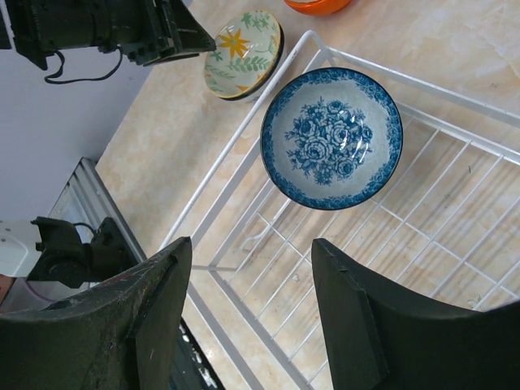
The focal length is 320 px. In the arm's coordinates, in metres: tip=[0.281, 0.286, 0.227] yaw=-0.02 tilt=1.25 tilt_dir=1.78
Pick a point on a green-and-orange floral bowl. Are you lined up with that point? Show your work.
Green-and-orange floral bowl: at (244, 60)
Spot straight below the gripper: (371, 272)
Offset right in the picture ~ -0.137 m
Offset up in the picture ~ 0.298 m
Picture right, in the arm's axes = (cos(yaw), sin(yaw)) = (cos(-0.02), sin(-0.02)) = (1.000, -0.020)
Picture up, in the arm's axes = (-sin(yaw), cos(yaw)) = (0.020, 1.000)
Move = offset right * picture right + offset up * picture up = -0.137 * (1.000, -0.020) + 0.298 * (0.020, 1.000) = (-0.131, 0.301) m
Goal = tip + move = (0.281, 0.286) + (-0.131, 0.301) = (0.150, 0.587) m
Length of the move = sqrt((-0.131)**2 + 0.301**2) = 0.328 m
Lined up (within 0.02 m)? 0.328 >= 0.02, so no
